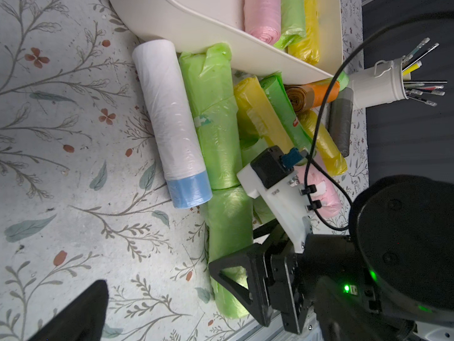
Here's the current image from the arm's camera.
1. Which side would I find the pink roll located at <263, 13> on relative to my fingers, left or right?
right
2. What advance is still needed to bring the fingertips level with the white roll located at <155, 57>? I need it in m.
roughly 0.144 m
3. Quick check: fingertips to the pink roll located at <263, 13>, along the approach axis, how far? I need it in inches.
roughly 10.9 in
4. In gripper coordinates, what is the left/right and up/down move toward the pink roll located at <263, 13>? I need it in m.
right 0.072 m; up 0.136 m
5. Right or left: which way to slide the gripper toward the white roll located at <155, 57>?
left
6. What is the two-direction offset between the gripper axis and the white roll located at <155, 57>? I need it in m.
left 0.048 m; up 0.087 m
